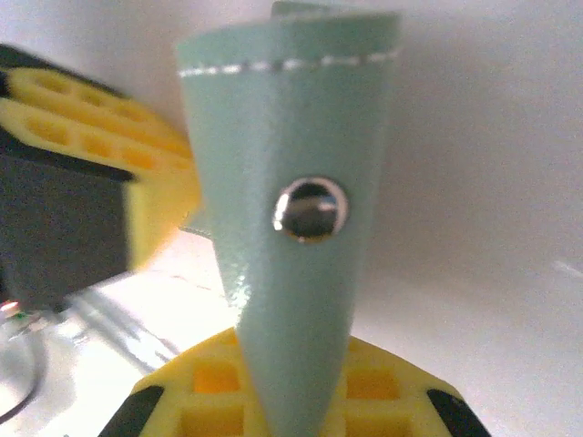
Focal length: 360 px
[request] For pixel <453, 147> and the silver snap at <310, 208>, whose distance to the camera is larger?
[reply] pixel <453, 147>
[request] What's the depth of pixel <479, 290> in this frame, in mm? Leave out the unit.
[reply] 94
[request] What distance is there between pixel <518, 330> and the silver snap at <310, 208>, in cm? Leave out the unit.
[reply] 7.8
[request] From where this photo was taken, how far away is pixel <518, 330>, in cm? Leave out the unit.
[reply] 9.3
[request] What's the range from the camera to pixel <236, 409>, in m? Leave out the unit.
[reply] 0.058
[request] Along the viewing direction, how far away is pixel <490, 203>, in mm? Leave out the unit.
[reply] 84
